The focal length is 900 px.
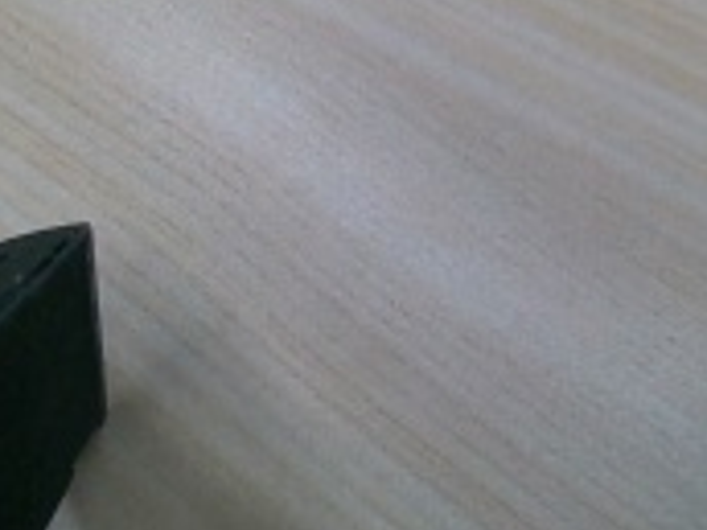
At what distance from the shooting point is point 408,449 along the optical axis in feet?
0.33

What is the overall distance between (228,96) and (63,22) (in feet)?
0.09

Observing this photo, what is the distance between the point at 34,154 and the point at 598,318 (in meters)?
0.07

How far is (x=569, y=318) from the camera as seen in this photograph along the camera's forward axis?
0.345 feet

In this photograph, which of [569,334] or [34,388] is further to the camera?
[569,334]

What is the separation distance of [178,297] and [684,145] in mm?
67

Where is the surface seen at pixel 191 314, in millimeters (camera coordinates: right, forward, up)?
(-19, 108, -6)

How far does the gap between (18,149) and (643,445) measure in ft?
0.28

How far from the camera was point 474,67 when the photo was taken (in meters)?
0.12

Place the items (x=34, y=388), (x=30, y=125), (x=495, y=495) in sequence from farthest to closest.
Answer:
(x=30, y=125), (x=495, y=495), (x=34, y=388)

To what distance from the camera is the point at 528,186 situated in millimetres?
112

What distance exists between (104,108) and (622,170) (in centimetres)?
6.9

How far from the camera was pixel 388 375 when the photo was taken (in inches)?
4.08

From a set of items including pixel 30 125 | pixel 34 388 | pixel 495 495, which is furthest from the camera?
pixel 30 125

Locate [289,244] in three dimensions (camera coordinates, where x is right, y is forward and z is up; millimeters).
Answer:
(-8, 111, 3)

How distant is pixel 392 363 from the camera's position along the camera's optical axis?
104 mm

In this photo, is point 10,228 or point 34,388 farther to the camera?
point 10,228

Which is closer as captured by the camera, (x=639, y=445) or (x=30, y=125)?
(x=639, y=445)

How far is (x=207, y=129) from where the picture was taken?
0.388ft

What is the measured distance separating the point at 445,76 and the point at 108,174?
0.152 feet

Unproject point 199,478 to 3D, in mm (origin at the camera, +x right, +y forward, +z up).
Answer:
(-17, 100, -23)

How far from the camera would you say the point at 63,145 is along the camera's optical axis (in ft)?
0.39

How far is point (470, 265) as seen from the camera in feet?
0.36
